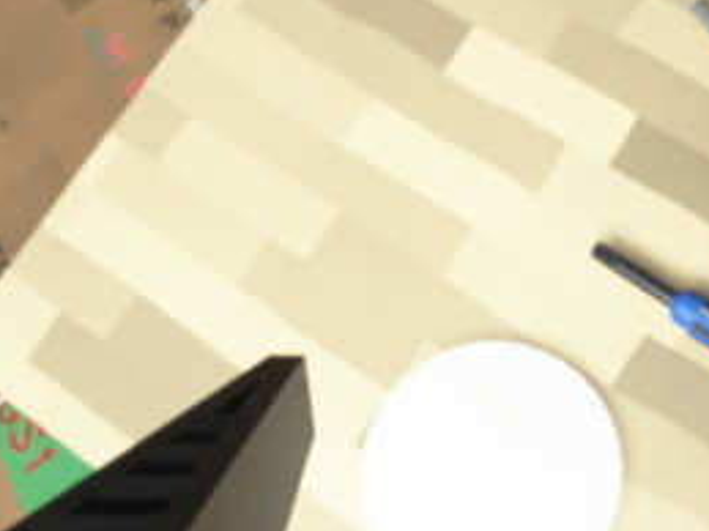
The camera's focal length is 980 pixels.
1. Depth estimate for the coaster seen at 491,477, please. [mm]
~337 mm
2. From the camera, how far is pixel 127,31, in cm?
~44.1 cm
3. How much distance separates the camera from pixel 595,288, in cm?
~34.4 cm
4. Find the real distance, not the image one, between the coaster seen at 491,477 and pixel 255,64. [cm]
~19.1 cm
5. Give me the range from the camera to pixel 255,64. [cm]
~41.5 cm
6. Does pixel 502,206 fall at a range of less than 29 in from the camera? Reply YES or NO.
YES
